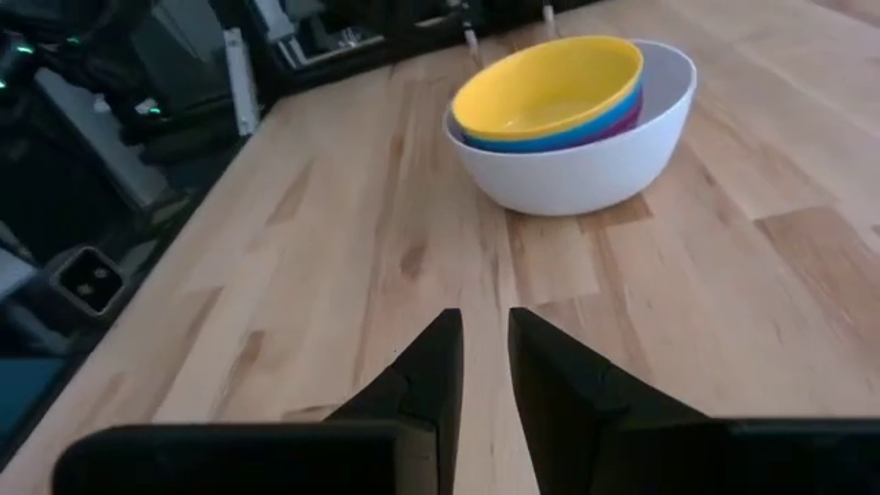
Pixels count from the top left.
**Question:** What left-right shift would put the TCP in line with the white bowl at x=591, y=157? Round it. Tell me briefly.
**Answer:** Best guess: 7 centimeters to the right.

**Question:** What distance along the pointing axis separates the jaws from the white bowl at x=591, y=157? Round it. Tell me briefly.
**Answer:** It's 16 centimeters.

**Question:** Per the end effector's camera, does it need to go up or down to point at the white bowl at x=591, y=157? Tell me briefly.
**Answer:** Needs to go up.

